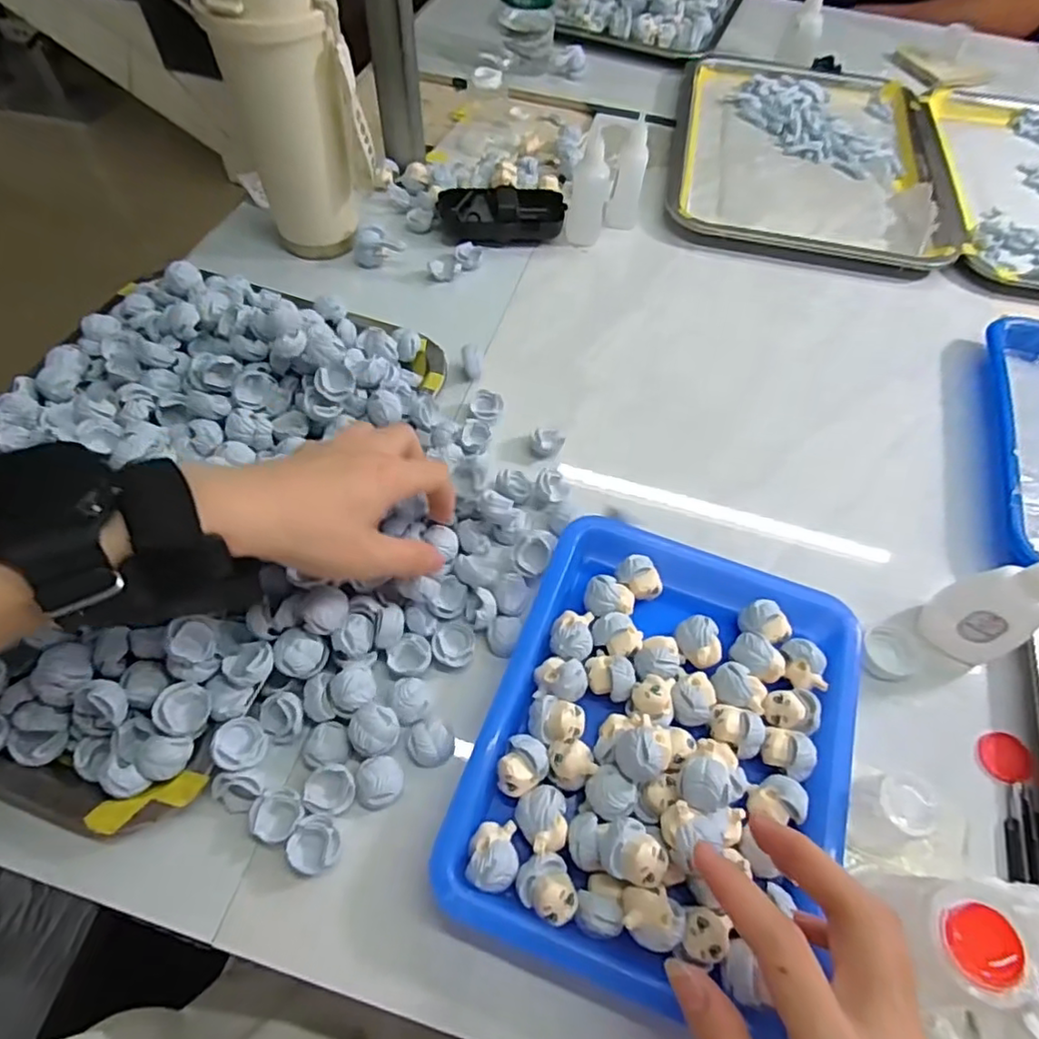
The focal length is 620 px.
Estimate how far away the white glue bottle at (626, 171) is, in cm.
54.7
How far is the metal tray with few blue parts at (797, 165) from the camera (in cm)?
64.7
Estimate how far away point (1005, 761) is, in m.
0.328
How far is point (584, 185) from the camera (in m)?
0.516
